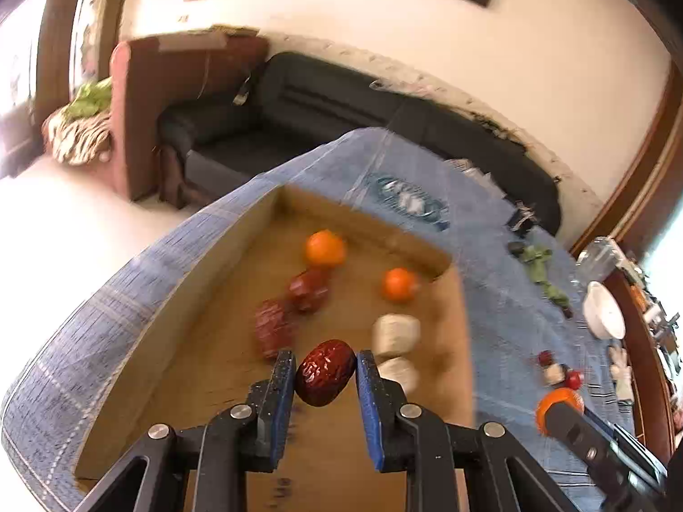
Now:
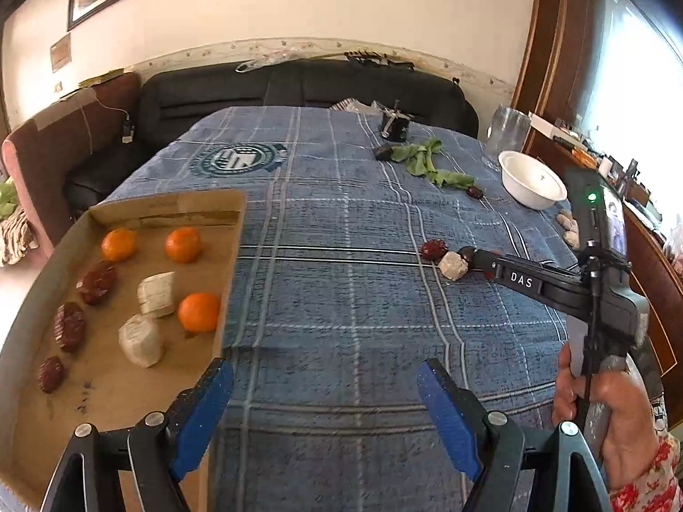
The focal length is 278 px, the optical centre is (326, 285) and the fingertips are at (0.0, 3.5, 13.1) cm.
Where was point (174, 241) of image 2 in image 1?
[397, 280]
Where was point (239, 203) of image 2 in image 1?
[445, 266]
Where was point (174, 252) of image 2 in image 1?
[395, 292]
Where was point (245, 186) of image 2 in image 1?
[438, 244]
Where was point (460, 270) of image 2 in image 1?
[556, 379]
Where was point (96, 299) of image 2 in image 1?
[312, 308]
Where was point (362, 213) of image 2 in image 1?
[509, 309]
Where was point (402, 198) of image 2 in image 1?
[530, 304]
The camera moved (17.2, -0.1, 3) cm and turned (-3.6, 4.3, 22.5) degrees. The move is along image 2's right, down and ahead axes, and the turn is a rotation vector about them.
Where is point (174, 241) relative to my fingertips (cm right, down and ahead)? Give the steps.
Same point in image 1: (397, 280)
Lens distortion: too large to triangulate
Depth by eye ~ 21.6 cm
Right of the camera ~ -13.3 cm
Down from the camera ~ -3.9 cm
From the fingertips = (right, down, depth) - fingertips = (-13.3, -3.9, 21.6) - (0.0, 3.5, 13.1) = (-13.3, -7.4, 8.5) cm
Is that point where the fingertips would close? no
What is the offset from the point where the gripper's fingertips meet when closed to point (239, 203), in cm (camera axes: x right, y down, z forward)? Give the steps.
Same point in image 1: (445, 266)
Lens distortion: too large to triangulate
Depth by eye ~ 25.5 cm
Right of the camera ~ -8.5 cm
Down from the camera ~ -8.1 cm
From the fingertips = (right, down, depth) - fingertips = (-8.5, -8.1, 25.5) - (0.0, 3.5, 13.1) = (-8.5, -11.6, 12.4) cm
Is that point where the fingertips would close? no
